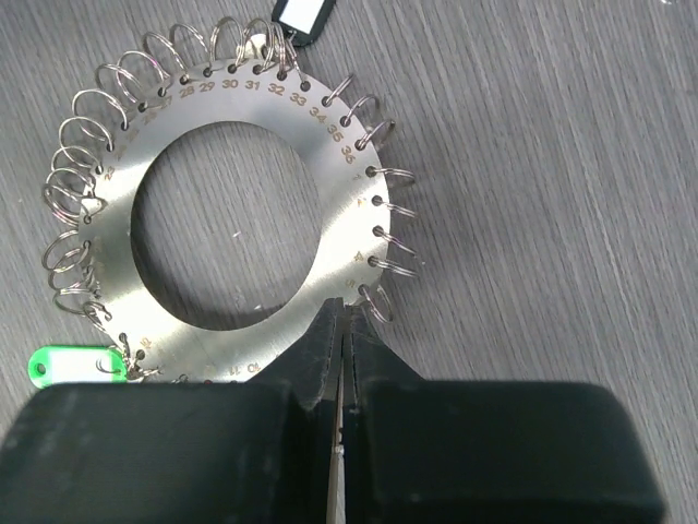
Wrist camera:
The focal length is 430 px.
the point at column 312, row 118 range from camera: 18 centimeters
the point at column 242, row 309 distance from viewpoint: 20 centimeters
the point at column 436, row 153 depth value: 19 centimeters
the point at column 567, row 192 depth value: 19 centimeters
real distance the point at column 242, row 309 to the point at column 312, row 118: 9 centimeters
the point at column 204, row 49 camera distance: 18 centimeters
real distance the point at column 200, row 52 to the point at column 372, row 55: 7 centimeters
